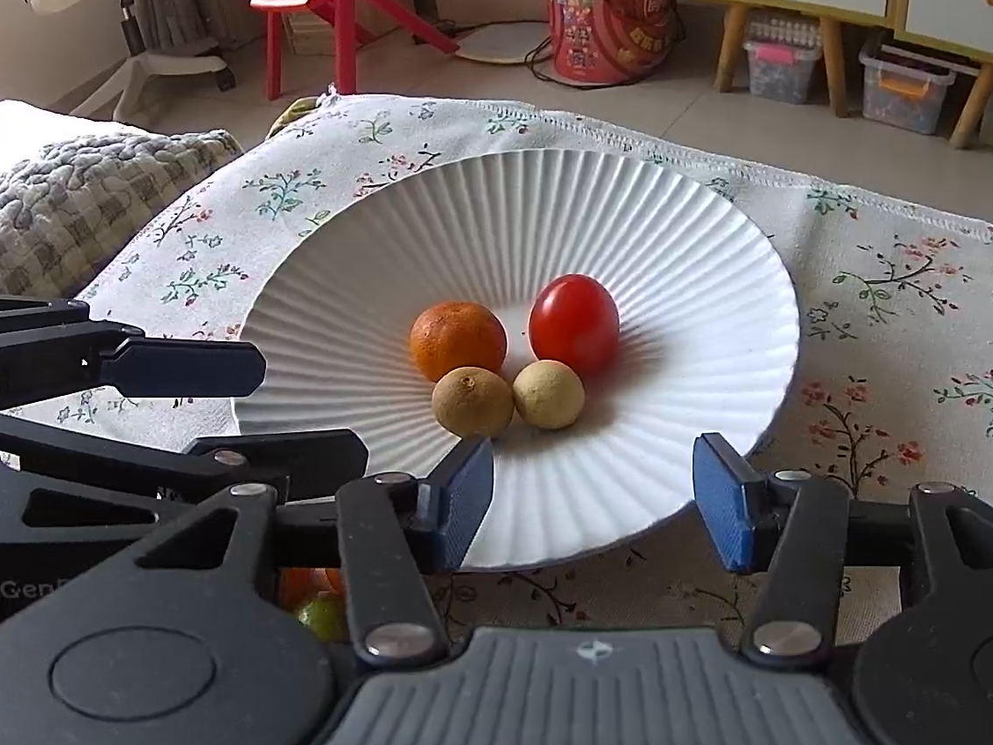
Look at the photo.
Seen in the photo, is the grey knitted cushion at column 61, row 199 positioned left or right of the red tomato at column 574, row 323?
left

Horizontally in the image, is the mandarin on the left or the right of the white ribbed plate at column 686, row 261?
left

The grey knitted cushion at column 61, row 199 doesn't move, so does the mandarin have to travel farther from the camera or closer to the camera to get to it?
farther

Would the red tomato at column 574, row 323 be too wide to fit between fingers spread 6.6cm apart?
no

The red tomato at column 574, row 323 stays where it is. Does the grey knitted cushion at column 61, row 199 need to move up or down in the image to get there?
down

